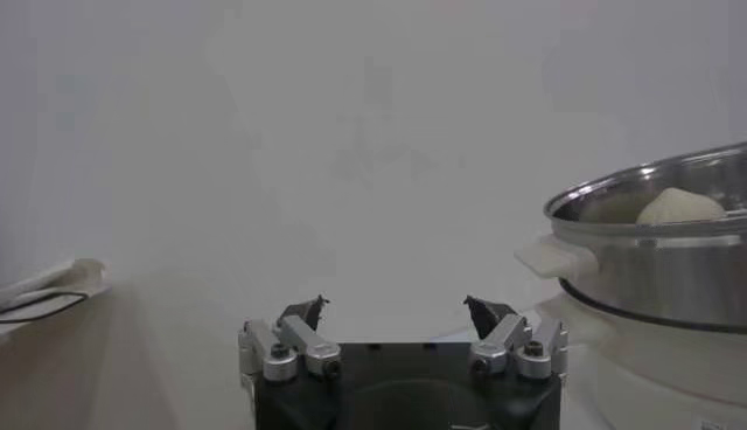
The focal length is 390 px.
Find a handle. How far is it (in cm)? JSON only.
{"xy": [556, 258], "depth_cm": 32.7}
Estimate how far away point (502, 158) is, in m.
0.616
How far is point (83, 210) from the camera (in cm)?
61.0
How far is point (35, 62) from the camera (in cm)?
57.0
